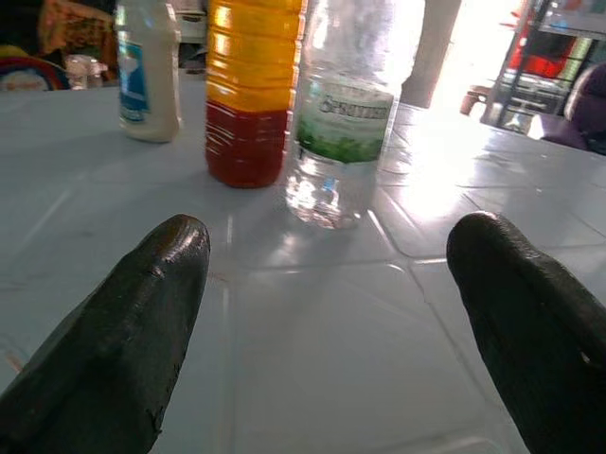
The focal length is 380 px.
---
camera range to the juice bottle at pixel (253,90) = 259 millimeters
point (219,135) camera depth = 282 millimeters
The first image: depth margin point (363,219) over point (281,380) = 132 millimeters
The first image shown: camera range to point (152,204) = 255 millimeters
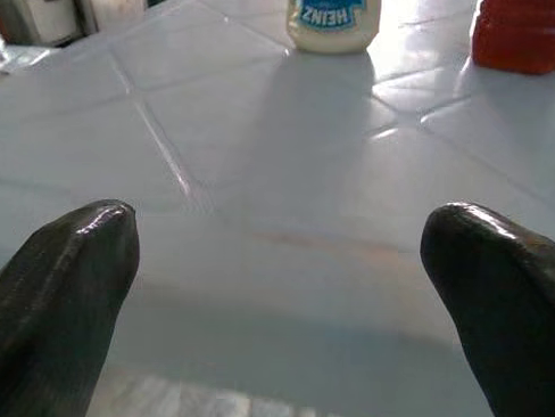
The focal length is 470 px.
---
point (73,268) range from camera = 69 millimeters
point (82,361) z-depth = 72 millimeters
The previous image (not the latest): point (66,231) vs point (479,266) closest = point (479,266)
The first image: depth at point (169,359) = 73 millimeters
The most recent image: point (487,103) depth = 233 millimeters
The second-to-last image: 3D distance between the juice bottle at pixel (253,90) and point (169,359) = 219 millimeters
